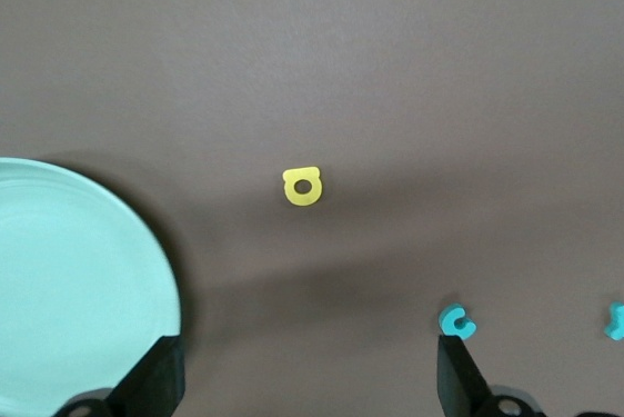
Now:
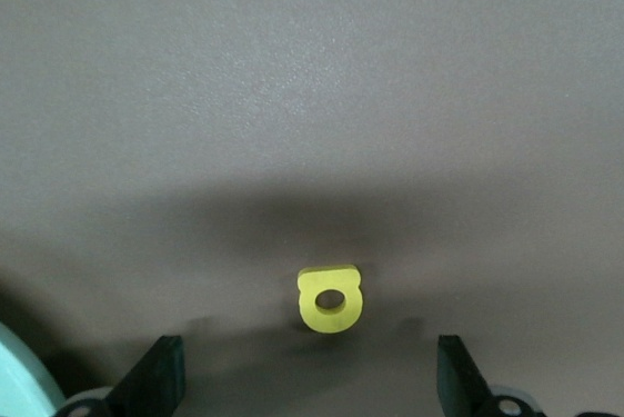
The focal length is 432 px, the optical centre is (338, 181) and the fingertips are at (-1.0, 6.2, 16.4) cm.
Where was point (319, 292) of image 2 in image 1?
[296, 181]
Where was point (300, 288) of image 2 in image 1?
[285, 179]
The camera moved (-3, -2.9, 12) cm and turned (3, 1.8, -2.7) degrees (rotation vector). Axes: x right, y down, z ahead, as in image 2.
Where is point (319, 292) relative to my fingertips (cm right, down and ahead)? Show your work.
In image 1: (296, 181)
Lens distortion: small
Without the rotation = (296, 181) rotated by (-3, -1.8, 2.7) degrees = (282, 201)
Shift in y = 201 − 292 = -91 px
Pixels from centre = 201 − 181 = 20 px
Depth = (focal length × move down − pixels from centre × move ahead) ÷ shift = (432 × (-2.9) − 20 × 12) ÷ (-91) = (-1252.8 − 240) ÷ (-91) = -1492.8 ÷ (-91) = 16.4 cm
Right of the camera = (x − centre x) × depth ÷ focal length = (319 − 338) × 16.4 ÷ 432 = -0.7 cm
Down from the camera = (y − centre y) × depth ÷ focal length = (292 − 181) × 16.4 ÷ 432 = 4.2 cm
From the fingertips = (right, down, depth) − fingertips = (-0.7, 4.2, 16.4) − (-1.0, 6.2, 16.4) = (0.3, -2.0, 0.0) cm
Between the fingers? no
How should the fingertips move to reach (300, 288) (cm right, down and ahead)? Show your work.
In image 1: (285, 179)
Lens distortion: small
Without the rotation = (285, 179) rotated by (-3, -1.8, 2.7) degrees = (271, 199)
Shift in y = 199 − 288 = -89 px
Pixels from centre = 199 − 181 = 18 px
Depth = (focal length × move down − pixels from centre × move ahead) ÷ shift = (432 × (-2.9) − 18 × 12) ÷ (-89) = (-1252.8 − 216) ÷ (-89) = -1468.8 ÷ (-89) = 16.5 cm
Right of the camera = (x − centre x) × depth ÷ focal length = (300 − 338) × 16.5 ÷ 432 = -1.5 cm
Down from the camera = (y − centre y) × depth ÷ focal length = (288 − 181) × 16.5 ÷ 432 = 4.1 cm
From the fingertips = (right, down, depth) − fingertips = (-1.5, 4.1, 16.5) − (-1.0, 6.2, 16.4) = (-0.5, -2.1, 0.1) cm
Between the fingers? no
